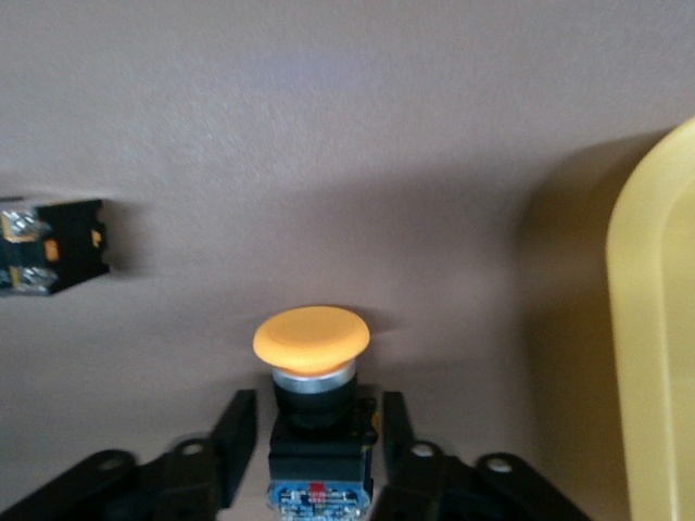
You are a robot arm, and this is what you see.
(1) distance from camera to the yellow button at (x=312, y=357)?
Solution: 13.2 cm.
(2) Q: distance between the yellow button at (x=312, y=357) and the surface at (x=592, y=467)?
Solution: 12.0 cm.
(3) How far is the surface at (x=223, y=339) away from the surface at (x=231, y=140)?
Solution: 7.6 cm.
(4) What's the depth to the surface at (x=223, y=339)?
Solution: 16.5 cm.
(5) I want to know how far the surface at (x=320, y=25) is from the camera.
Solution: 13.8 cm.
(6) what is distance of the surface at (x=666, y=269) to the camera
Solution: 14.2 cm.
